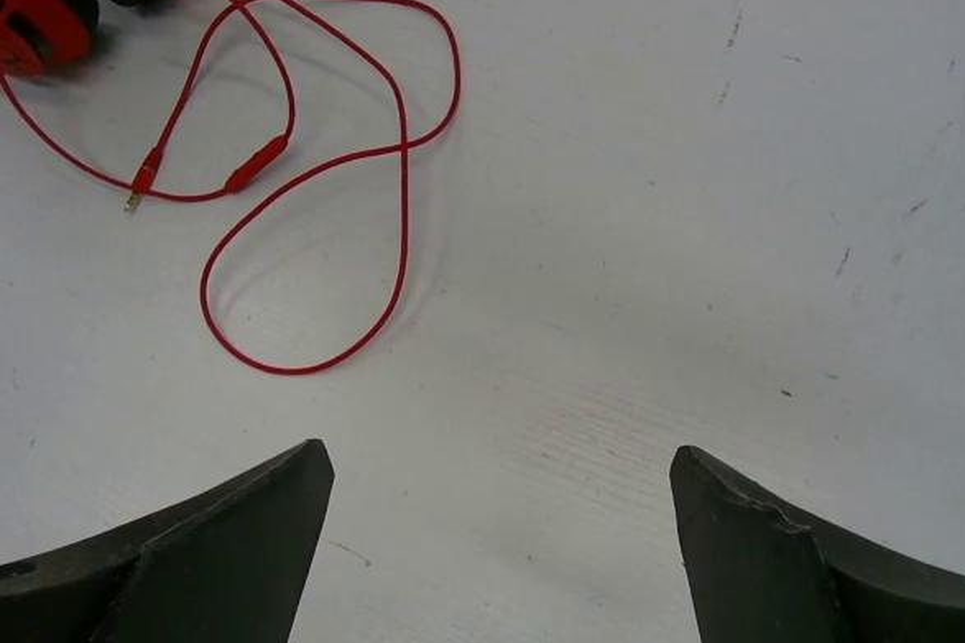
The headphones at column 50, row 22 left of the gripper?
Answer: yes
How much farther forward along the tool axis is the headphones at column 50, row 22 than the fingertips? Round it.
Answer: 11 inches
